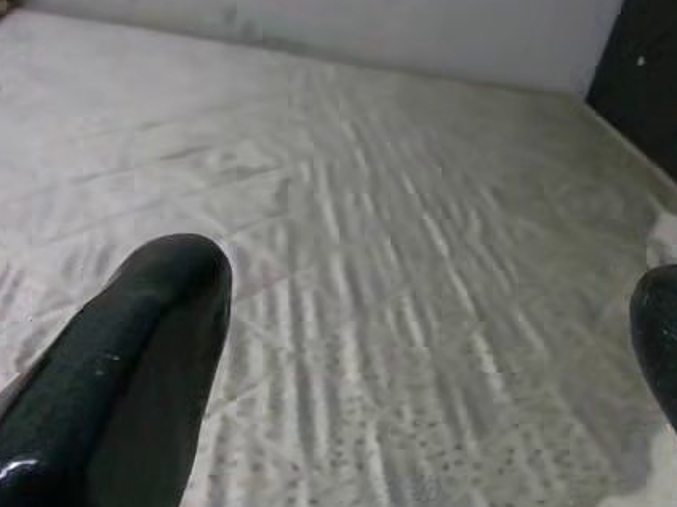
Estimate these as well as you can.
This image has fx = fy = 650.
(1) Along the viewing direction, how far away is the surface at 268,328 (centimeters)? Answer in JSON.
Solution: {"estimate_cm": 64.1}
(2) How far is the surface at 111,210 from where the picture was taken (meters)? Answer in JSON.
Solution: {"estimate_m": 0.757}
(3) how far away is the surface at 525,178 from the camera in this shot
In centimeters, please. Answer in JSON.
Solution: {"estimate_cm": 106.0}
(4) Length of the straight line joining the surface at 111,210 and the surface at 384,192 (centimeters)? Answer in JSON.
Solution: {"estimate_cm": 36.2}
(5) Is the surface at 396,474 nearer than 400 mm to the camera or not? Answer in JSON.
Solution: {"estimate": false}
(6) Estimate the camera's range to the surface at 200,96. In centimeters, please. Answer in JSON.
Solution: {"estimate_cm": 106.4}
